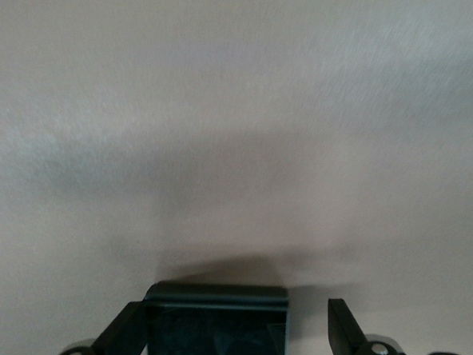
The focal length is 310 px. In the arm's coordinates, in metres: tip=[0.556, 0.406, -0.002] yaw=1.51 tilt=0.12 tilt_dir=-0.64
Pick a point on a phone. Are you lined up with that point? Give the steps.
Phone: pixel (216, 335)
Where the gripper would land: (237, 305)
Gap right in the picture ≈ -0.008 m
Gap up in the picture ≈ -0.005 m
Picture right, in the arm's axes = (cos(yaw), sin(yaw)) = (cos(1.51), sin(1.51)) = (0.061, 0.998)
Picture up, in the arm's axes = (-sin(yaw), cos(yaw)) = (-0.998, 0.061)
Move = gap right · picture right + gap up · picture up = -0.008 · (0.061, 0.998) + (-0.005) · (-0.998, 0.061) = (0.005, -0.008) m
Target = tip + move = (0.556, 0.406) + (0.005, -0.008) = (0.561, 0.398) m
Length of the move = √(0.005² + (-0.008)²) = 0.009 m
Lined up (within 0.02 m)? 0.009 < 0.02, so yes
